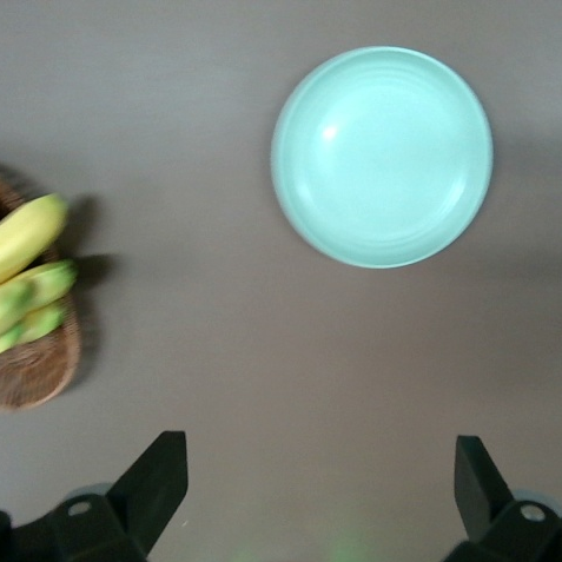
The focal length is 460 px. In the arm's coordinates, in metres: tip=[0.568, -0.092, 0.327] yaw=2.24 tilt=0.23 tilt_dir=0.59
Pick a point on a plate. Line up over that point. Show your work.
Plate: pixel (382, 157)
Where the gripper would land: (344, 255)
Offset right in the image: about 0.038 m
Offset up in the image: about 0.092 m
Image right, in the arm's axes = (cos(yaw), sin(yaw)) = (cos(2.24), sin(2.24)) = (-0.620, 0.784)
Image up, in the arm's axes = (-sin(yaw), cos(yaw)) = (-0.784, -0.620)
Move = offset right * image right + offset up * image up = 0.038 * (-0.620, 0.784) + 0.092 * (-0.784, -0.620) = (-0.096, -0.027) m
Goal = tip + move = (0.568, -0.092) + (-0.096, -0.027) = (0.472, -0.119) m
Length of the move = sqrt((-0.096)^2 + (-0.027)^2) = 0.100 m
Lined up already (within 0.02 m)? 0.100 >= 0.02, so no
